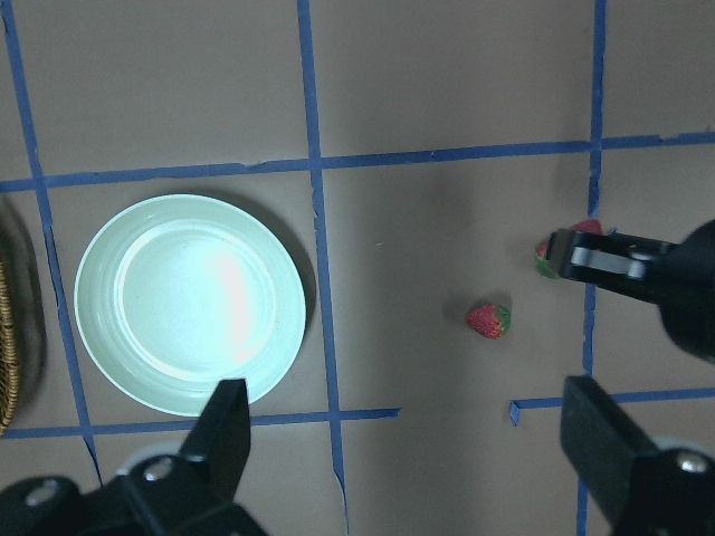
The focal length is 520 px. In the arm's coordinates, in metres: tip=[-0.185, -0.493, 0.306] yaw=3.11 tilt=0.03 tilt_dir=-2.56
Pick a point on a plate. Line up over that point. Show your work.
Plate: at (190, 298)
Spot straight below the gripper: (379, 243)
Gap right in the image: about -0.170 m
Gap up in the image: about -0.045 m
Image right, in the arm's axes = (cos(yaw), sin(yaw)) = (cos(3.11), sin(3.11)) = (-1.000, 0.032)
Image up, in the arm's axes = (-sin(yaw), cos(yaw)) = (-0.032, -1.000)
Move = gap right * image right + gap up * image up = -0.170 * (-1.000, 0.032) + (-0.045) * (-0.032, -1.000) = (0.171, 0.040) m
New position = tip + move = (-0.185, -0.493) + (0.171, 0.040) = (-0.014, -0.453) m
Length of the move = sqrt(0.171^2 + 0.040^2) = 0.176 m
Lined up before moving (within 0.02 m)? 0.176 >= 0.02, so no
